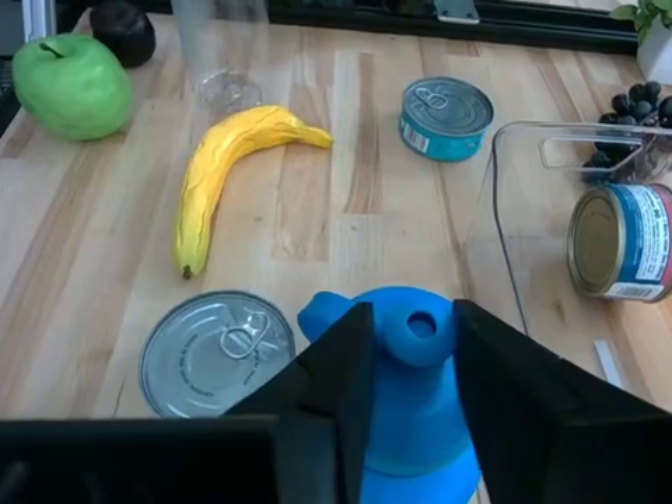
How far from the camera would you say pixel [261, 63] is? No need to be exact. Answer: approx. 44 centimeters
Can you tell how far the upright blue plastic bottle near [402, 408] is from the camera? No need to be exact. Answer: approx. 10 centimeters
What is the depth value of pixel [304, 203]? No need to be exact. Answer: approx. 37 centimeters
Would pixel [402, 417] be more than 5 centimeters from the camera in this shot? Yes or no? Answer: yes
